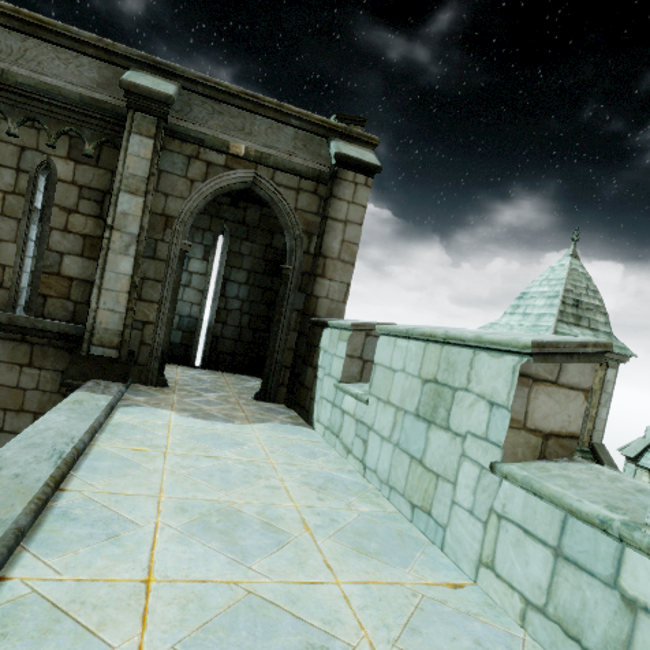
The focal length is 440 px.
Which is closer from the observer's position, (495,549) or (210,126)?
(495,549)

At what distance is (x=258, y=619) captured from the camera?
206 cm

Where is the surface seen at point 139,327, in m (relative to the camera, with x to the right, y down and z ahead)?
(-3.10, 0.05, 7.30)

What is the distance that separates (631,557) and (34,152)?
864 centimetres

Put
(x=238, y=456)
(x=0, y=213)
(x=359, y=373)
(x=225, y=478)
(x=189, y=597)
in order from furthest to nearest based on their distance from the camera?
(x=0, y=213) → (x=359, y=373) → (x=238, y=456) → (x=225, y=478) → (x=189, y=597)

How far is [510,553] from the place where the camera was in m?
2.60

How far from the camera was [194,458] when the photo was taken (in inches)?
166

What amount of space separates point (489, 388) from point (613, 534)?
3.94 feet

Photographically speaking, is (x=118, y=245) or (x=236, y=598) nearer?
(x=236, y=598)

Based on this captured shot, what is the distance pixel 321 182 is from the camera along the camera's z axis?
812cm

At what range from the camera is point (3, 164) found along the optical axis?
22.5 feet

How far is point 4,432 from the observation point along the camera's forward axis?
22.7 ft

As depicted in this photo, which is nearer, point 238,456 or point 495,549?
point 495,549

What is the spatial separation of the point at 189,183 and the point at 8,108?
2.77m

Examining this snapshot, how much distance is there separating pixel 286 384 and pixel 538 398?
18.6ft

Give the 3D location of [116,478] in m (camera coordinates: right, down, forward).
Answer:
(-1.65, 1.22, 3.38)

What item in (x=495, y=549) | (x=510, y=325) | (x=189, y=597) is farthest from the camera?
(x=510, y=325)

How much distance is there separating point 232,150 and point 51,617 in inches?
282

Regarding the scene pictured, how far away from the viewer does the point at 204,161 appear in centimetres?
753

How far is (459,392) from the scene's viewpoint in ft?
11.1

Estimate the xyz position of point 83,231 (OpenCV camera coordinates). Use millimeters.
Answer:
(-3940, -1505, 7218)

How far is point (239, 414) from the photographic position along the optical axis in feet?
21.4

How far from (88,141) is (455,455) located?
7309 millimetres
